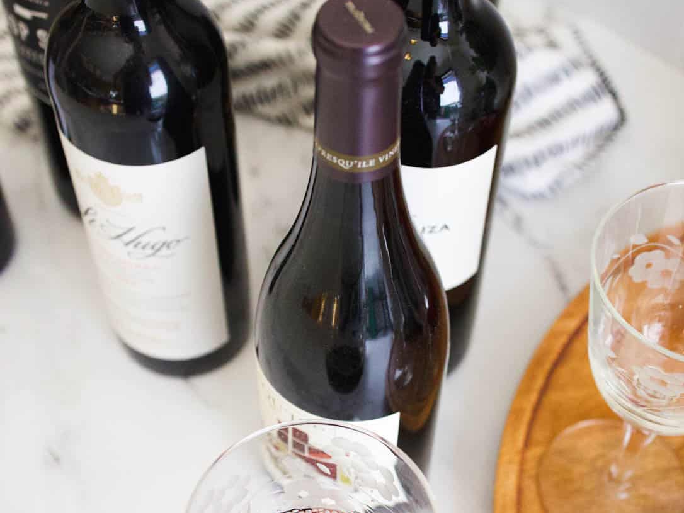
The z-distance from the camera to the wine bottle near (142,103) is 617 millimetres.
